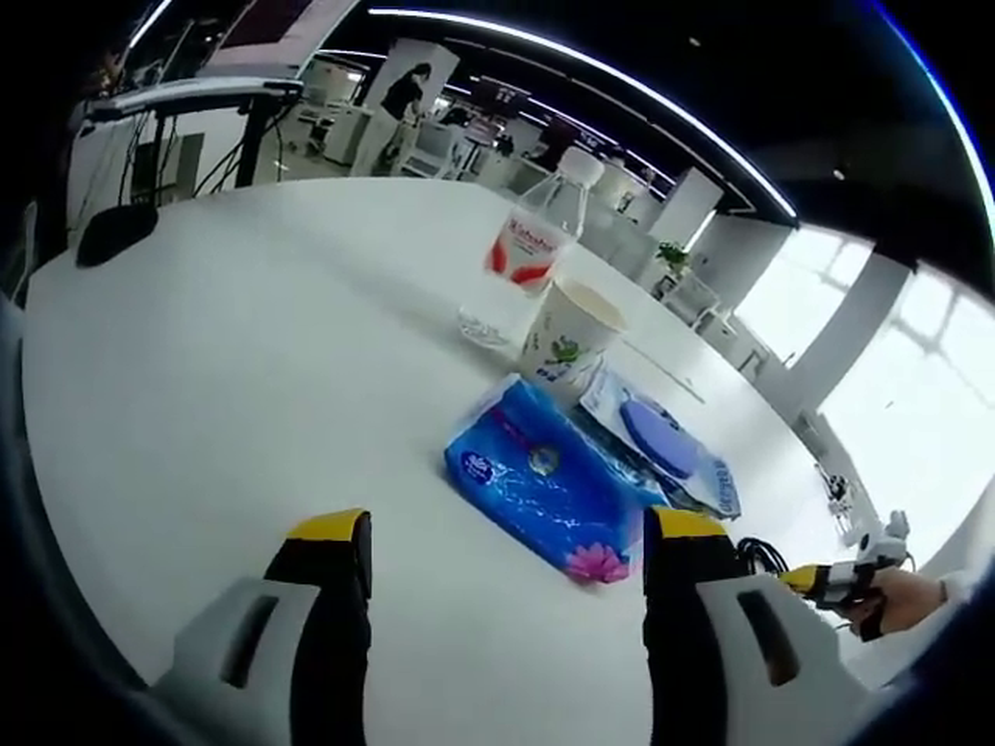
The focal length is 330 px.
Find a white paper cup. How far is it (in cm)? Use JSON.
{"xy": [579, 325], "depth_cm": 22.9}
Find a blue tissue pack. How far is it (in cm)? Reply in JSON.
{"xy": [520, 462], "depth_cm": 18.6}
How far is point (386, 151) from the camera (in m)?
2.749
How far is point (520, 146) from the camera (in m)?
4.498
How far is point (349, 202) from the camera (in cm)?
38.0
